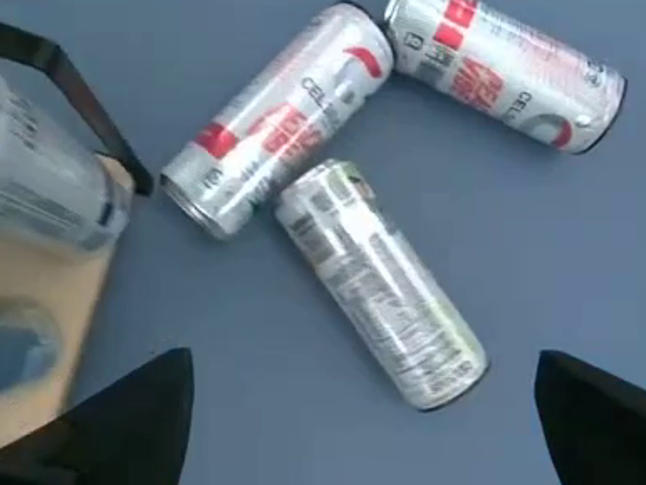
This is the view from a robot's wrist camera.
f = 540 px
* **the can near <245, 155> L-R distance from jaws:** Left: 2.1 inches
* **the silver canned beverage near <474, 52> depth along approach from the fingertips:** 10.0 inches
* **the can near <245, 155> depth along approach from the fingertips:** 8.3 inches
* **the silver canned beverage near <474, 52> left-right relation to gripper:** Right
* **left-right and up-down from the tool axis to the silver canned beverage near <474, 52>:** Right: 3.1 inches / up: 2.7 inches
